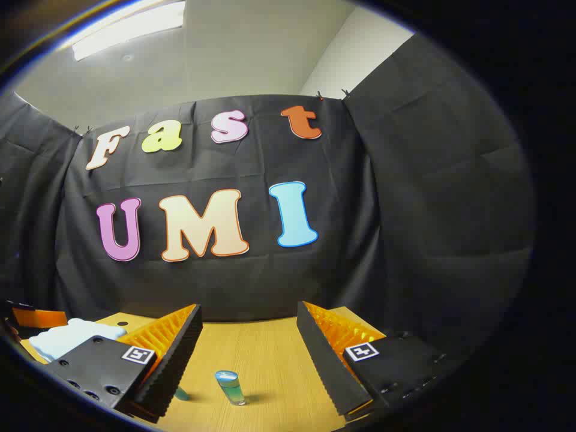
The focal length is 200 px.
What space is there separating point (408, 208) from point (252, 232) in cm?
67.6

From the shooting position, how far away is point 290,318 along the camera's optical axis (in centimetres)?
69.7

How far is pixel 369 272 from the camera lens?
811 millimetres

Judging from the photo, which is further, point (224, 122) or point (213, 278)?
point (224, 122)

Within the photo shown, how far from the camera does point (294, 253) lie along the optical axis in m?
0.76

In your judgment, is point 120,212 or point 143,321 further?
point 120,212

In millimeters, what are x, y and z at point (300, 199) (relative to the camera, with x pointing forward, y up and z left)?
(814, 79, -56)

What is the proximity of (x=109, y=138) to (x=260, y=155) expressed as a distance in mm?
959

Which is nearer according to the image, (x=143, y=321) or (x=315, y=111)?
(x=143, y=321)

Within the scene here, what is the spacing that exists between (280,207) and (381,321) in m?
0.87

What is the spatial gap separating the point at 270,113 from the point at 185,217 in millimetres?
767

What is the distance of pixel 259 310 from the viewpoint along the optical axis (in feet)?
2.29

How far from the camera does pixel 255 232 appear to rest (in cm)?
75.2

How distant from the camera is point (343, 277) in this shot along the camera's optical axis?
792 millimetres

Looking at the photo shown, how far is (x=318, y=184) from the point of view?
84.5 cm

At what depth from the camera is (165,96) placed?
1.51 meters

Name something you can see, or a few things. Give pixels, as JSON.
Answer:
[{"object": "small skin care bottle", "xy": [230, 387]}]

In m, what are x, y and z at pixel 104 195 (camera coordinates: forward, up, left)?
(0.632, 0.137, 0.903)
